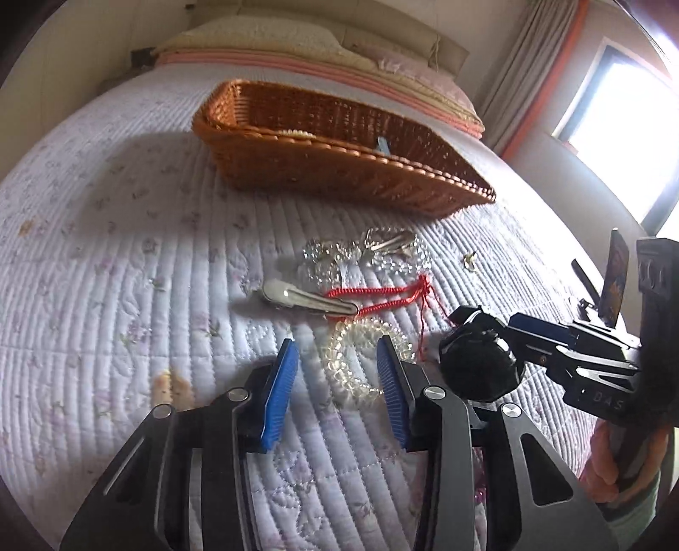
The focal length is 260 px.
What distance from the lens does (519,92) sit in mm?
1250

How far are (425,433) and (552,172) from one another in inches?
81.47

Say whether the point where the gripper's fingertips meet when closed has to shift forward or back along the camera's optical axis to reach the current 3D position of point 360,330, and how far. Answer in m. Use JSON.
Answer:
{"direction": "forward", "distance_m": 0.020}

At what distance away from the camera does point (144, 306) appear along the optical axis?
109 millimetres

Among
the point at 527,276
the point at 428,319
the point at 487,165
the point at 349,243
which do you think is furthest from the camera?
the point at 487,165

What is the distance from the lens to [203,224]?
158 millimetres

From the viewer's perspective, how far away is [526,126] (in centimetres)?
133.6

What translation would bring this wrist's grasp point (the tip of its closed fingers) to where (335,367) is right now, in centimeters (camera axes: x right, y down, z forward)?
(-0.2, 1.1, 0.0)

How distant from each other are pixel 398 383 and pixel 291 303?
0.072 meters

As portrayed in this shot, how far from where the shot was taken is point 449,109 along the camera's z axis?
1103 millimetres

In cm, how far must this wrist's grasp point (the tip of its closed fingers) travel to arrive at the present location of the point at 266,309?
4.5

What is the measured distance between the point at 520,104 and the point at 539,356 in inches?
86.65

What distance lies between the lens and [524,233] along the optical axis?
39.4 centimetres

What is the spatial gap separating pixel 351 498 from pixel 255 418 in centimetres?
6.6

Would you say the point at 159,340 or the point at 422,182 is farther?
the point at 422,182

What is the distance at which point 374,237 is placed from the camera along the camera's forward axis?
20.6 cm

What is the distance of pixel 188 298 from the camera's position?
123 millimetres

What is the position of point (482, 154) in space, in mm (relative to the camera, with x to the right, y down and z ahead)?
(572, -505, 848)

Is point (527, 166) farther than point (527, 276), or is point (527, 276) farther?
point (527, 166)

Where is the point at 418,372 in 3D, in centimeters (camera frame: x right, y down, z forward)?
(3.0, 3.5, 9.2)

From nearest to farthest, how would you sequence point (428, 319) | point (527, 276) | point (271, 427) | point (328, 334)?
point (271, 427), point (328, 334), point (428, 319), point (527, 276)

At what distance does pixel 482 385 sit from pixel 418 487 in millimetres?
67

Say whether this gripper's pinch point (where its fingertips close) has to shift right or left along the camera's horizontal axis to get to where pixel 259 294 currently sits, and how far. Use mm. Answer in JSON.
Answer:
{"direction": "left", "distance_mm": 45}

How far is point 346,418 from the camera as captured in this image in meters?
0.114

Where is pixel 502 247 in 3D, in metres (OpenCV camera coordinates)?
(0.216, -0.044, 0.298)

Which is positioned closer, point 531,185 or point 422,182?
point 422,182

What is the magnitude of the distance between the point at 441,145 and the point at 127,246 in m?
0.357
